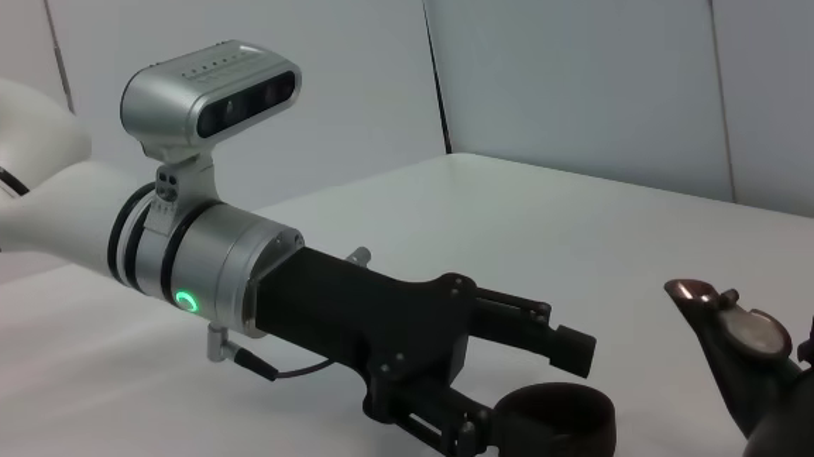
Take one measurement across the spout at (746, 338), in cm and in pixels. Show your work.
Actual size: about 2.5 cm
Edge pixels: (706, 359), (777, 322)
Apparent size = sqrt((777 - 706)^2 + (359 - 322)^2) = 80 px
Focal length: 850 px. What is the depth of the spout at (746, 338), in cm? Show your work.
Distance = focal length * actual size / apparent size = 850 * 2.5 / 80 = 26.6 cm
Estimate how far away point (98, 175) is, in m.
0.447
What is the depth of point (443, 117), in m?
0.998
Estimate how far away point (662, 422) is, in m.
0.395
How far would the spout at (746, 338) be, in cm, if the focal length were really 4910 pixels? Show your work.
Distance = focal length * actual size / apparent size = 4910 * 2.5 / 80 = 153.4 cm
